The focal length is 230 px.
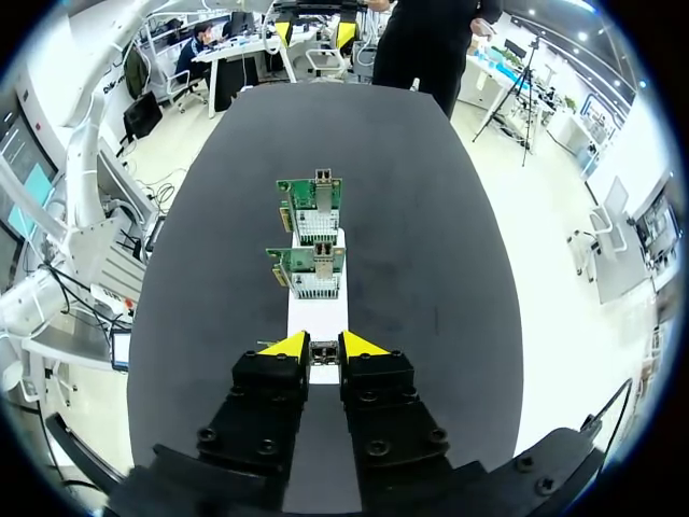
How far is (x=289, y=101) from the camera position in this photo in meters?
0.559

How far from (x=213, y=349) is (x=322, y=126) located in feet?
1.695

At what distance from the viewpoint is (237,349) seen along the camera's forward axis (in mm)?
276

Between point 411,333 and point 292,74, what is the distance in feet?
7.334

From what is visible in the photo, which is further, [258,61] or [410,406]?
[258,61]

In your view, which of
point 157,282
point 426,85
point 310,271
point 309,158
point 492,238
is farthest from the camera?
point 426,85

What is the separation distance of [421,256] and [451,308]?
94 millimetres

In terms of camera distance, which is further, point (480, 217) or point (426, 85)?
point (426, 85)

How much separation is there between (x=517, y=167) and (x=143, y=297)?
2.805 metres

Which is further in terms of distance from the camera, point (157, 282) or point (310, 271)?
point (157, 282)

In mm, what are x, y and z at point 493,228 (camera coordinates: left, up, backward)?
(-317, 44, -361)

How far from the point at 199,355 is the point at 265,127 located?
520 mm

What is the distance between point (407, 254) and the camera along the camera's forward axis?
0.340 metres

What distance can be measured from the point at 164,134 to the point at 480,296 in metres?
3.022

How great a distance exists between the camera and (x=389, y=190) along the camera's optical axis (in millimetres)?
399

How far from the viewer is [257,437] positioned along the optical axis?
0.047m

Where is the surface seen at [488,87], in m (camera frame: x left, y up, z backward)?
(-2.277, 2.374, -2.040)

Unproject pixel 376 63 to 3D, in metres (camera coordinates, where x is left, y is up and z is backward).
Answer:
(-0.219, 0.915, -0.807)

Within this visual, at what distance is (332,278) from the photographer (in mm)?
200

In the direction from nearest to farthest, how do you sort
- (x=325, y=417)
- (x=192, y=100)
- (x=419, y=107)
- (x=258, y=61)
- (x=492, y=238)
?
(x=325, y=417) < (x=492, y=238) < (x=419, y=107) < (x=258, y=61) < (x=192, y=100)

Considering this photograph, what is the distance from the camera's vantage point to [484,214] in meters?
0.375

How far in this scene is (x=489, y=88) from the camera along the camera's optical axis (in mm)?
2041

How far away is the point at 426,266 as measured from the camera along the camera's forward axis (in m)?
0.330
